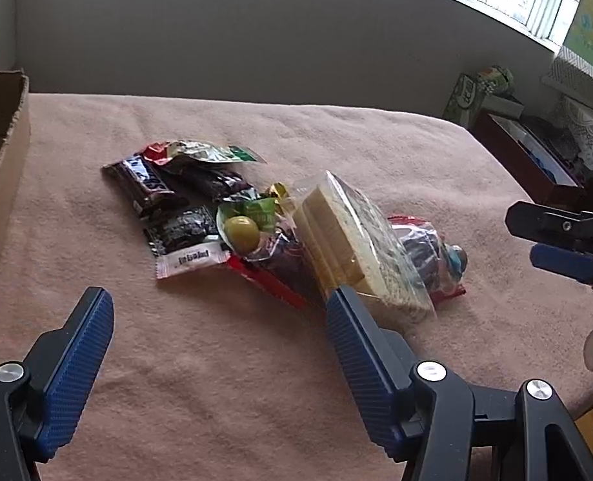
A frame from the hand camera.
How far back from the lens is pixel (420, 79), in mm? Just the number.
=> 946
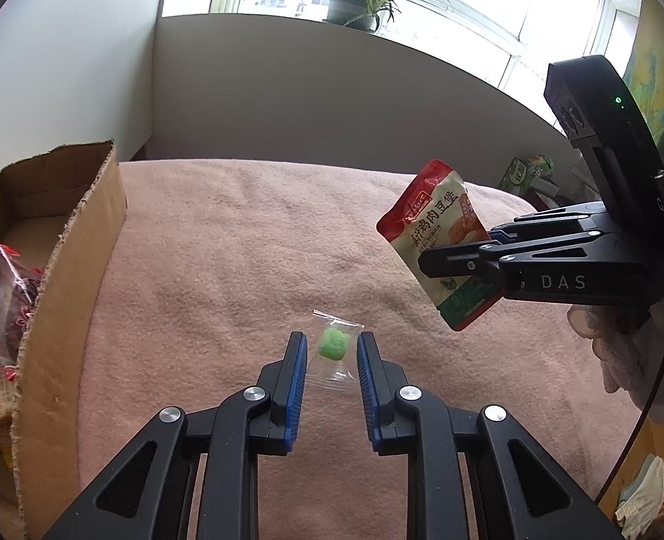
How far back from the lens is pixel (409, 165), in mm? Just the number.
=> 756
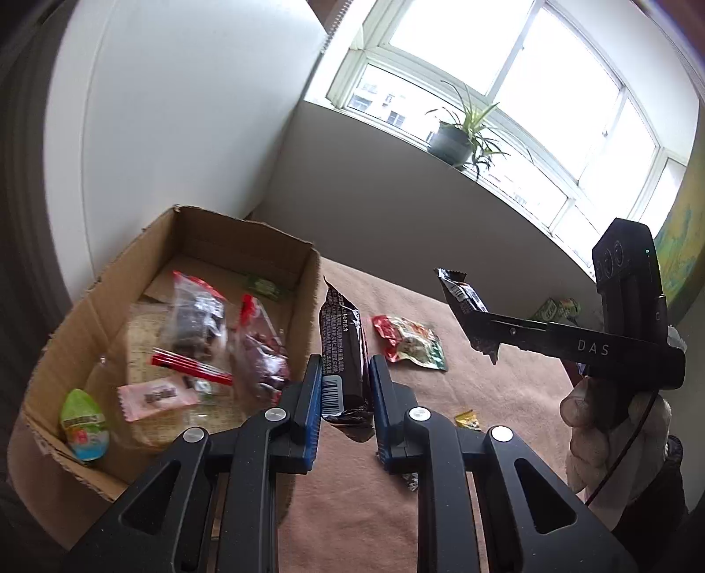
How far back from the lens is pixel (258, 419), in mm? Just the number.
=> 77
